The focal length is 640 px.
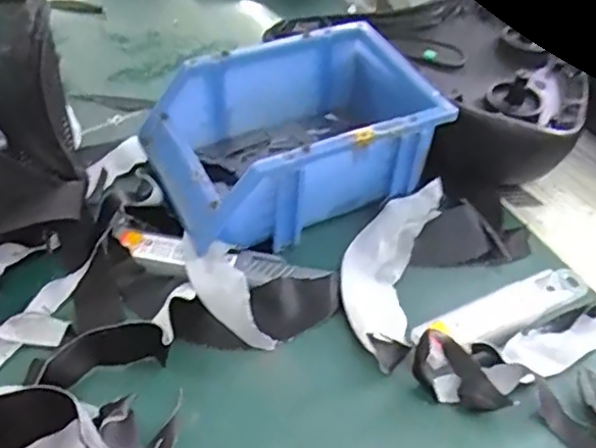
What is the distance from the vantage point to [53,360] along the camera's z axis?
339 mm

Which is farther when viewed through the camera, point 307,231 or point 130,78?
point 130,78

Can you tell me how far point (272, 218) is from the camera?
0.403 m

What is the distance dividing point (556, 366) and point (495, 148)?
15.2 cm

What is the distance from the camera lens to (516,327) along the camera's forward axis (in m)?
0.382

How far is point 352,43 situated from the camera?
18.95 inches

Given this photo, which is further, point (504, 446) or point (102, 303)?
point (102, 303)

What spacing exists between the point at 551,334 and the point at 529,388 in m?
0.044

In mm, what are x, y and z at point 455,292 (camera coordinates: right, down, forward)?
(100, 44, 406)

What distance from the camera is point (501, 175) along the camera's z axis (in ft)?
1.497

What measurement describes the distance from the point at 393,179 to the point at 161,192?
0.503ft

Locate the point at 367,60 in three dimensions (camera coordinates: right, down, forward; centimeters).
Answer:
(5.3, -12.5, 48.8)

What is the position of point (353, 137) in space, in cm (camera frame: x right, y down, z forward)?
(3.3, -5.2, 38.2)

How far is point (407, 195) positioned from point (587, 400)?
0.547 ft

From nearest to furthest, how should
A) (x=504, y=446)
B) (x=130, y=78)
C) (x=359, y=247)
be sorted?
(x=504, y=446) → (x=359, y=247) → (x=130, y=78)

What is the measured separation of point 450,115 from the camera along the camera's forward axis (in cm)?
40.9

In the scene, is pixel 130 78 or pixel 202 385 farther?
pixel 130 78

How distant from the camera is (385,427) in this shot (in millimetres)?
349

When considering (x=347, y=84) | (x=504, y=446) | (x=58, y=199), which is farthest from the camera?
(x=347, y=84)

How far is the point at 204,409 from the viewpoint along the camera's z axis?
0.342 metres

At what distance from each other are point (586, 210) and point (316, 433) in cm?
26.0

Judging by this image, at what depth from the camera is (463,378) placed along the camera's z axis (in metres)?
0.350

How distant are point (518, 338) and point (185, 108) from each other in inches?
10.36
